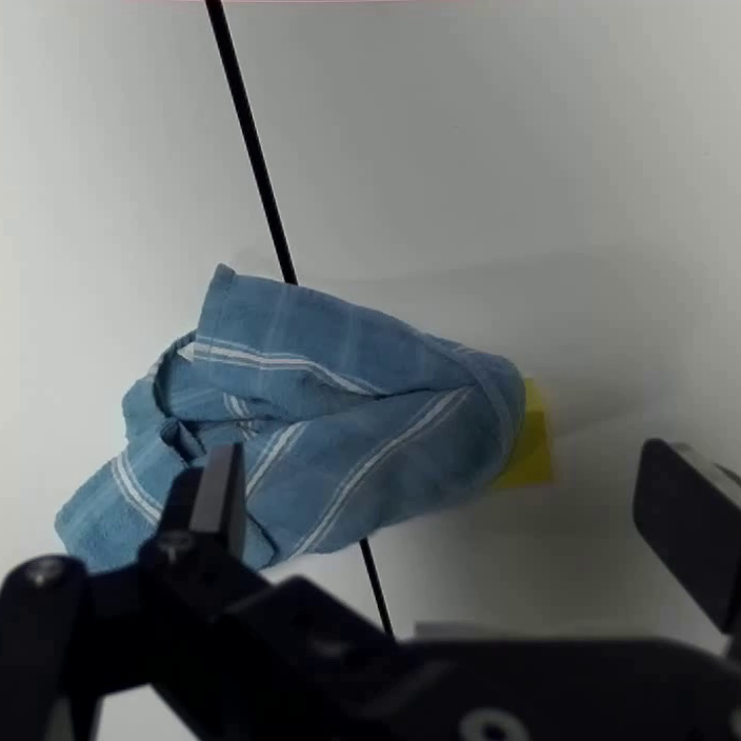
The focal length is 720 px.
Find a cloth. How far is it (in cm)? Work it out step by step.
Position in the image: (359, 432)
Opposite edges: (122, 402), (440, 510)
Apparent span = √((440 - 122)² + (510 - 402)²) = 336 px
Physical span ≈ 21.8 cm
Distance from the camera = focal length · physical span / apparent span = 720 · 21.8 / 336 = 46.7 cm
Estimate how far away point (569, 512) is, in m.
0.496
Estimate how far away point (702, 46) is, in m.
0.386
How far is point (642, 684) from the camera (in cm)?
7.9
